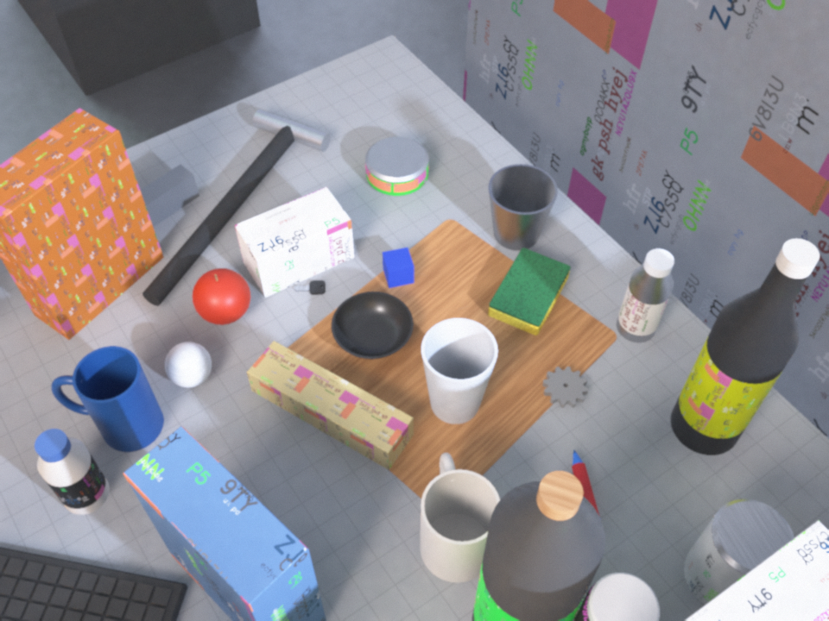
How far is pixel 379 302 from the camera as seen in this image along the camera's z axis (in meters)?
1.07

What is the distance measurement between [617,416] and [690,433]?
0.08 metres

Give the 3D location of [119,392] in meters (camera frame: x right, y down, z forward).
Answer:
(-0.326, 0.090, 0.987)

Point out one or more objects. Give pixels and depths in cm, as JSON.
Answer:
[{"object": "box", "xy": [74, 222], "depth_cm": 96.8}, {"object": "hammer", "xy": [235, 197], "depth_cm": 116.0}]

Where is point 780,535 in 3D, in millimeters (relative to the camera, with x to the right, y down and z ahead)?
(329, 203, 804)

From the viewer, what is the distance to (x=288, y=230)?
106.2 cm

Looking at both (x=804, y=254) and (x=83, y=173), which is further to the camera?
(x=83, y=173)

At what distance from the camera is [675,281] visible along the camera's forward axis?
1350 mm

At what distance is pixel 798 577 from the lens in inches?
24.15

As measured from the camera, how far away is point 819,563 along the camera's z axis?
0.62m

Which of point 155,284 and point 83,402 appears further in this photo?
point 155,284

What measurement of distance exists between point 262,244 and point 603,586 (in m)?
0.55

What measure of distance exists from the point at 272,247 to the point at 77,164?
0.23 meters

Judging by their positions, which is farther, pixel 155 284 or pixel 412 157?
pixel 412 157

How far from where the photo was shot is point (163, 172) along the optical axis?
3.996 feet

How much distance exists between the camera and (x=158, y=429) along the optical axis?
3.205 ft

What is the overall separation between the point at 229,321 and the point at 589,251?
0.46 meters

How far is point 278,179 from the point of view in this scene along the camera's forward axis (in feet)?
3.97
